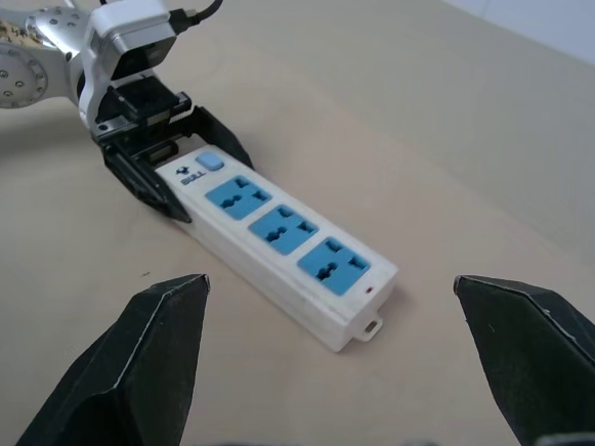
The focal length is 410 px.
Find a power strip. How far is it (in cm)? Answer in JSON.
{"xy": [330, 281], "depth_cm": 24.0}
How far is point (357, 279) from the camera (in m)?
0.243
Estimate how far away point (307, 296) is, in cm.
23.5
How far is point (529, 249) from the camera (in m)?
0.328
